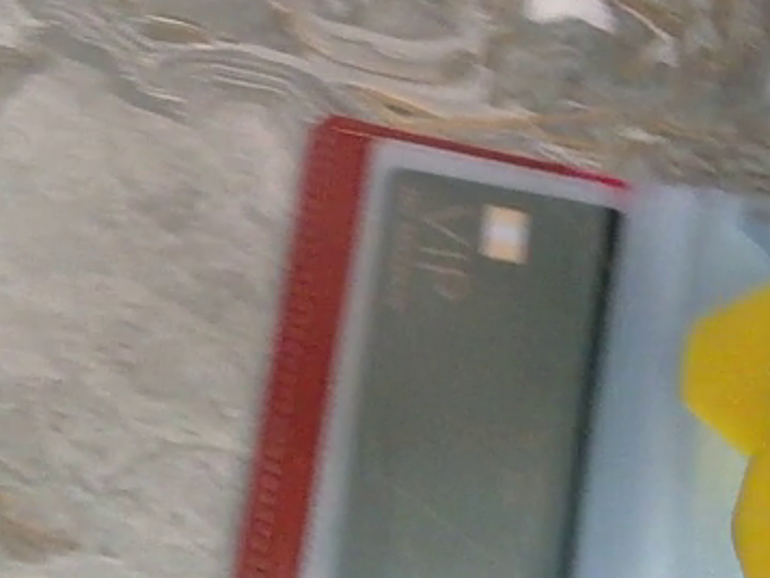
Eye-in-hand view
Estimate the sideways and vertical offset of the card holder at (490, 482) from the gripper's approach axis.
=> Right 0.037 m / down 0.061 m
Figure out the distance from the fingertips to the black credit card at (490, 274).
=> 0.101 m
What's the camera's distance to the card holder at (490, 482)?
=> 0.177 m
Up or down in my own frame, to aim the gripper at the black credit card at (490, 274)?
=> Down
